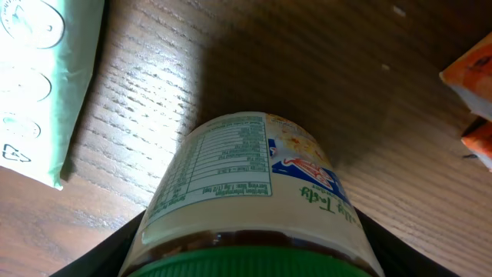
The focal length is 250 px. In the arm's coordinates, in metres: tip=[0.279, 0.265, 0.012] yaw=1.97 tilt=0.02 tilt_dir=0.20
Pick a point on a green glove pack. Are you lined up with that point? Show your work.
Green glove pack: at (50, 28)
Going straight down, the gripper lands at: (243, 188)
Offset right in the image ≈ -0.045 m
Offset up in the image ≈ 0.070 m
Image right, in the arm's axes = (cos(yaw), sin(yaw)) = (cos(1.97), sin(1.97)) = (-0.389, 0.921)
Image up, in the arm's axes = (-sin(yaw), cos(yaw)) = (-0.921, -0.389)
Move = offset right × image right + offset up × image up = -0.045 × (-0.389, 0.921) + 0.070 × (-0.921, -0.389) = (-0.047, -0.069) m
Goal = tip + move = (0.279, 0.265) + (-0.047, -0.069) = (0.232, 0.196) m
Length of the move = √((-0.047)² + (-0.069)²) = 0.083 m
Lined up (within 0.02 m)? 0.083 ≥ 0.02, so no
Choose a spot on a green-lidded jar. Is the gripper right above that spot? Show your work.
Green-lidded jar: at (250, 215)
Going straight down, the gripper lands at: (243, 188)
Offset right in the image ≈ 0.002 m
Offset up in the image ≈ 0.033 m (measured parallel to the ground, though from here the point appears below the landing spot)
Image right, in the arm's axes = (cos(yaw), sin(yaw)) = (cos(1.97), sin(1.97)) = (-0.389, 0.921)
Image up, in the arm's axes = (-sin(yaw), cos(yaw)) = (-0.921, -0.389)
Move = offset right × image right + offset up × image up = 0.002 × (-0.389, 0.921) + 0.033 × (-0.921, -0.389) = (-0.031, -0.011) m
Goal = tip + move = (0.279, 0.265) + (-0.031, -0.011) = (0.248, 0.254) m
Length of the move = √((-0.031)² + (-0.011)²) = 0.033 m
Lined up (within 0.02 m)? 0.033 ≥ 0.02, so no
